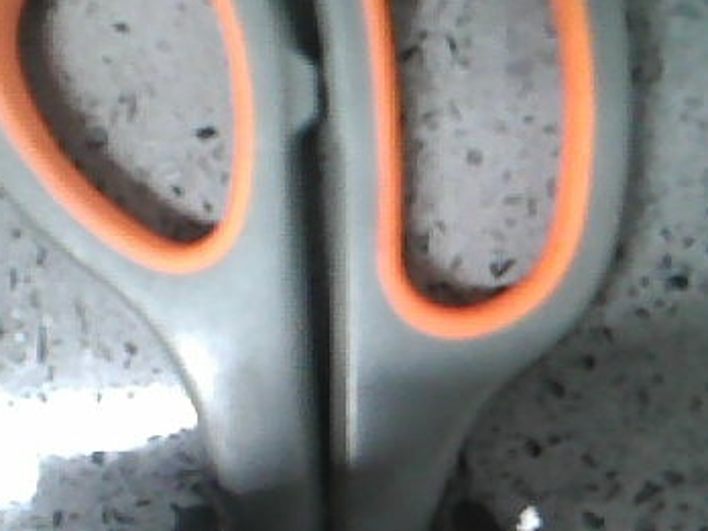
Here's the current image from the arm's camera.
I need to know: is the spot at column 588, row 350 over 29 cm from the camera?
no
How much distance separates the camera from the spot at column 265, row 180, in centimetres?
10 cm
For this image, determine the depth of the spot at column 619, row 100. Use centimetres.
10 cm
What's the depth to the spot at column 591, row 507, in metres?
0.12 m
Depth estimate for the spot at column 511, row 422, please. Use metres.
0.12 m
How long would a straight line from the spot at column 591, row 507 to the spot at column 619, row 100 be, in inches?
2 in
